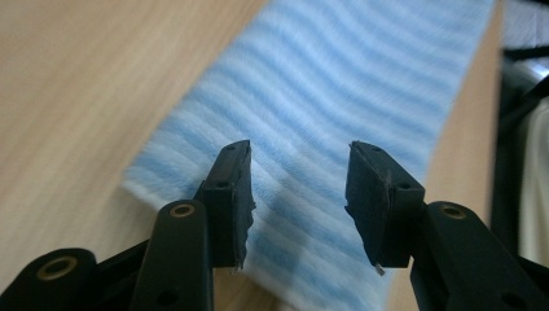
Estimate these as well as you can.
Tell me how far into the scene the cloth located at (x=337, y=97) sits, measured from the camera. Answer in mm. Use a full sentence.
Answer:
From the viewpoint of this photo, the cloth located at (x=337, y=97) is 173 millimeters away.
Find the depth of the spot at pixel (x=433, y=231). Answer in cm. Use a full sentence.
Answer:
The camera is separated from the spot at pixel (x=433, y=231) by 6.5 centimeters.
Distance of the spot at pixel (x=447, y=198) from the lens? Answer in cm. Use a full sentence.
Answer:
The camera sees the spot at pixel (x=447, y=198) at a depth of 16.3 centimeters.
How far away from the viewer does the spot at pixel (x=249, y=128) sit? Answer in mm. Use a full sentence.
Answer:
The camera is separated from the spot at pixel (x=249, y=128) by 144 millimeters.
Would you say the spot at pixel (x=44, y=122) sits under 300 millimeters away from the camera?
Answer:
yep
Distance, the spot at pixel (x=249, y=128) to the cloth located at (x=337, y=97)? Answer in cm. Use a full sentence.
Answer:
In the real scene, the spot at pixel (x=249, y=128) and the cloth located at (x=337, y=97) are separated by 6.3 centimeters, point to point.
